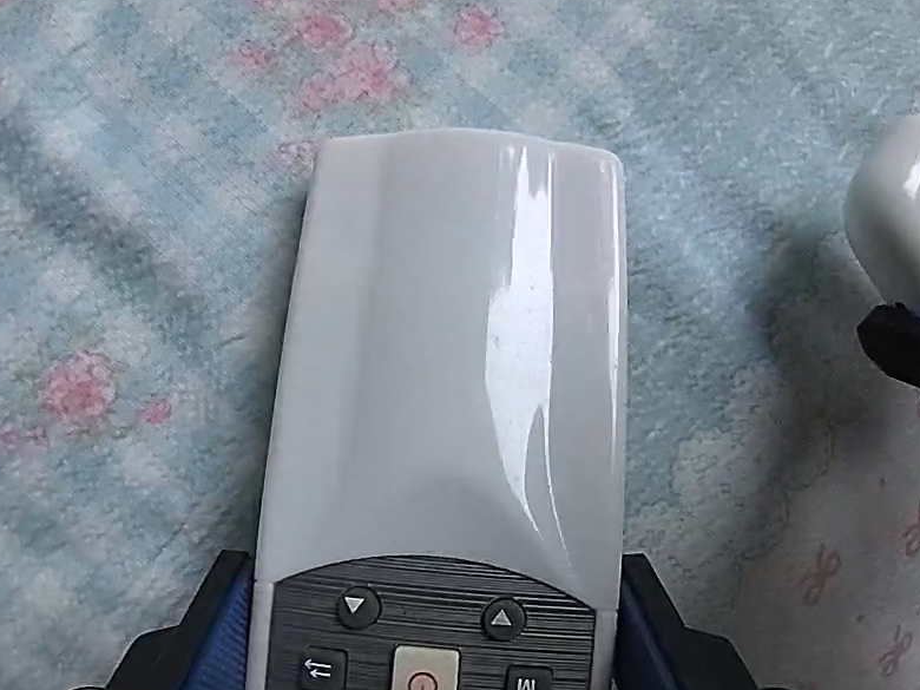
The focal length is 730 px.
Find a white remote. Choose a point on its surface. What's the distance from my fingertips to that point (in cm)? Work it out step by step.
Where the fingertips would meet: pixel (433, 582), depth ≈ 13.1 cm
White remote: pixel (444, 474), depth ≈ 10.3 cm
Forward = object depth − fingertip depth = 10.3 − 13.1 = -2.8 cm
Right of the fingertips ≈ 0.2 cm
Down from the fingertips ≈ -2.3 cm
Distance = √(forward² + right² + down²) = √((-2.8)² + 0.2² + (-2.3)²) = 3.6 cm
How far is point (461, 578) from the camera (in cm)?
9.8
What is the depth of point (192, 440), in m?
0.133
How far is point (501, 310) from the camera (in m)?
0.108
